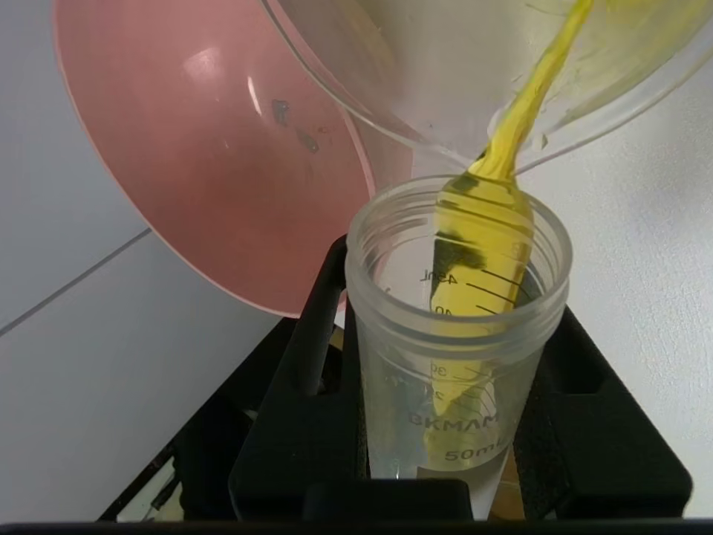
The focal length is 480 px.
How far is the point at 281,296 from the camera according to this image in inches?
8.83

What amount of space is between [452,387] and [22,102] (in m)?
0.272

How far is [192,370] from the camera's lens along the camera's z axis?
57.3 cm

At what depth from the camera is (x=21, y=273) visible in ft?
0.995

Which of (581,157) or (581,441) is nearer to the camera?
(581,441)

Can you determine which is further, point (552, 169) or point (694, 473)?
point (694, 473)

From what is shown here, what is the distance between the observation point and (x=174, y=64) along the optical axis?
0.214m

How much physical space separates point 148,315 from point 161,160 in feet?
0.791

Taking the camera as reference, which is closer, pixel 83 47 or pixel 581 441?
pixel 581 441

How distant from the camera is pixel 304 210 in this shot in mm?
250

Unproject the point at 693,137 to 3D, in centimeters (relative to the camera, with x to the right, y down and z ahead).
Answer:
(11.5, -4.5, 15.5)

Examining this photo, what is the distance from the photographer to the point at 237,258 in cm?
24.1

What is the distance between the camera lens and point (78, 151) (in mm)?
294

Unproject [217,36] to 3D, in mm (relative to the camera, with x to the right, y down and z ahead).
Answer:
(-59, -98, 206)

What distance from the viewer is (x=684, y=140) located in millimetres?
157

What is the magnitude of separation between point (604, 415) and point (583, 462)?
1.0 centimetres

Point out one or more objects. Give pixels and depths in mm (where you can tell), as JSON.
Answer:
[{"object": "yellow stream", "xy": [526, 118]}, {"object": "beaker", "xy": [393, 82]}, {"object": "pink bowl", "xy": [215, 148], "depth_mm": 246}]

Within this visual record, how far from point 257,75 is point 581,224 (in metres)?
0.161
